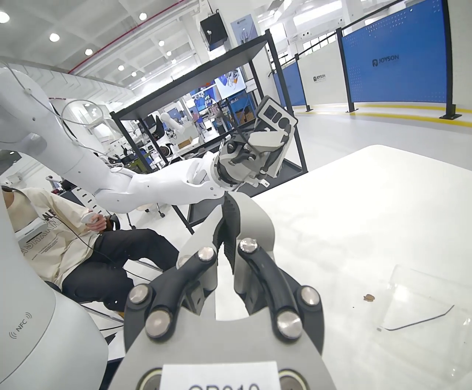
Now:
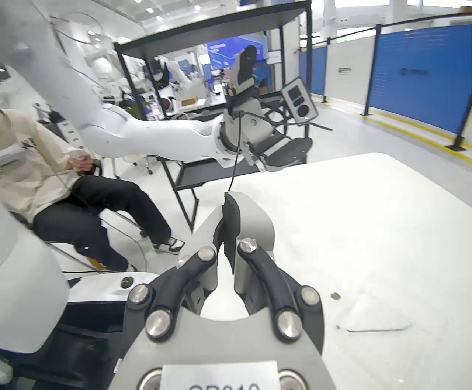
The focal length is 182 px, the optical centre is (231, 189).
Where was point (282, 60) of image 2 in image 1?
[257, 86]
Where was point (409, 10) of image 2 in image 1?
[363, 6]
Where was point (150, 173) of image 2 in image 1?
[162, 215]
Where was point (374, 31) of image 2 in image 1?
[335, 35]
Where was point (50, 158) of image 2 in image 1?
[70, 224]
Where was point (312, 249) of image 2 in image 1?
[333, 256]
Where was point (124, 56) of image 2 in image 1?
[121, 121]
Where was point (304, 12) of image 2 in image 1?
[266, 43]
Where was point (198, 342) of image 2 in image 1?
on the gripper
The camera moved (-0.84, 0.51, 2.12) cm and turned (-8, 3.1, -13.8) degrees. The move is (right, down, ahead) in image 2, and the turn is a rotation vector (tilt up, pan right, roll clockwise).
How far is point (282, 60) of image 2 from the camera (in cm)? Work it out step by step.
Match in image 1: (257, 86)
Lens distortion: small
With the camera's turn undone = (257, 86) rotated by (8, -3.1, 13.8) degrees = (278, 60)
Disparity in x = 278 − 282 = -4 px, too small to triangulate
Depth ≈ 81.3 cm
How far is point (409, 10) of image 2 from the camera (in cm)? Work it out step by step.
Match in image 1: (363, 6)
Lens distortion: too large to triangulate
Depth ≈ 271.9 cm
